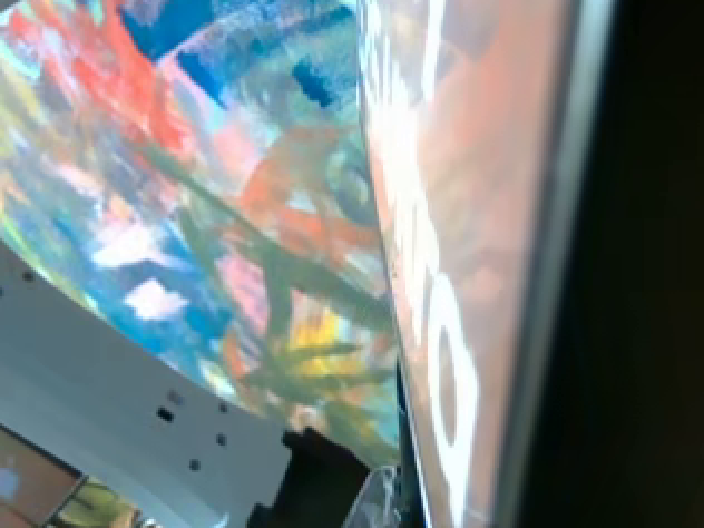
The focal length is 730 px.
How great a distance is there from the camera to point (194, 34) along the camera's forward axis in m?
0.927

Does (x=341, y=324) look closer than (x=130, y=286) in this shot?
Yes

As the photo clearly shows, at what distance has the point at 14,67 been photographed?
1.082m

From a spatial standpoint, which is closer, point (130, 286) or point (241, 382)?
point (130, 286)

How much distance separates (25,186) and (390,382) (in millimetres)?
703

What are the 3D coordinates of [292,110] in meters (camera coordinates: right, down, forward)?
(-0.074, -0.200, 0.953)

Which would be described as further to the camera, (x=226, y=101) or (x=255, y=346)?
(x=255, y=346)

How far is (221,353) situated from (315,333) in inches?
9.52

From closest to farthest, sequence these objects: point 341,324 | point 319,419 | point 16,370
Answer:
point 16,370, point 341,324, point 319,419

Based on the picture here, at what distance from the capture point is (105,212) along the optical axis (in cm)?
124.3

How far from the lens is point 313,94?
0.924 metres

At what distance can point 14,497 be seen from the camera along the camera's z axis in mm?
1785

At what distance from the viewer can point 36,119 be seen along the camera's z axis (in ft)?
3.737

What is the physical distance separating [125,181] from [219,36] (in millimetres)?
352

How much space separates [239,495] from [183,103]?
0.756 metres

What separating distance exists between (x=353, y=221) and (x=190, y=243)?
1.043 feet

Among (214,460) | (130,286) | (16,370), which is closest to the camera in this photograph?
(16,370)

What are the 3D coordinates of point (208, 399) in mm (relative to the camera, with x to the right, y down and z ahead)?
(-70, 67, 368)

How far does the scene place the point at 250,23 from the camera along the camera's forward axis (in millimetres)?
883

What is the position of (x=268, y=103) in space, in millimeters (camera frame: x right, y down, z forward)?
(-107, -210, 961)

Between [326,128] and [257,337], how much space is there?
522mm

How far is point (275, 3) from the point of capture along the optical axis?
854mm

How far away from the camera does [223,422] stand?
0.367m
